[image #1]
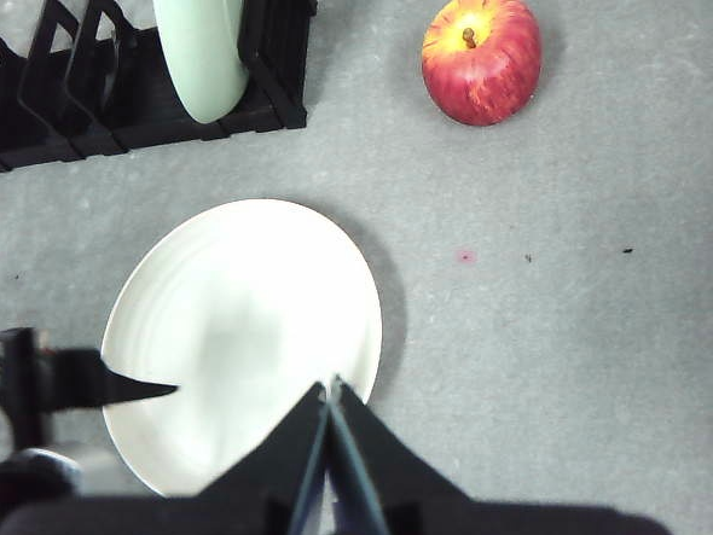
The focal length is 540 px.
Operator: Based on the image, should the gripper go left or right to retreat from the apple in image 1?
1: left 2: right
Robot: 1
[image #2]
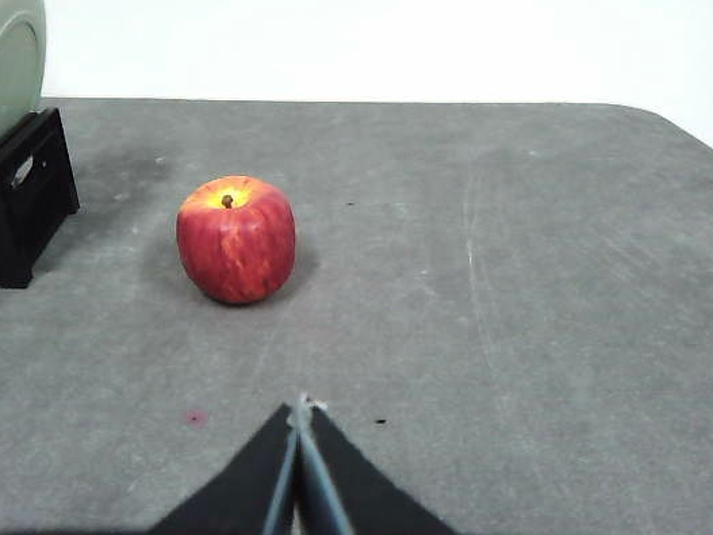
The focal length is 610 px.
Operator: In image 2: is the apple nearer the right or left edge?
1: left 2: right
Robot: 1
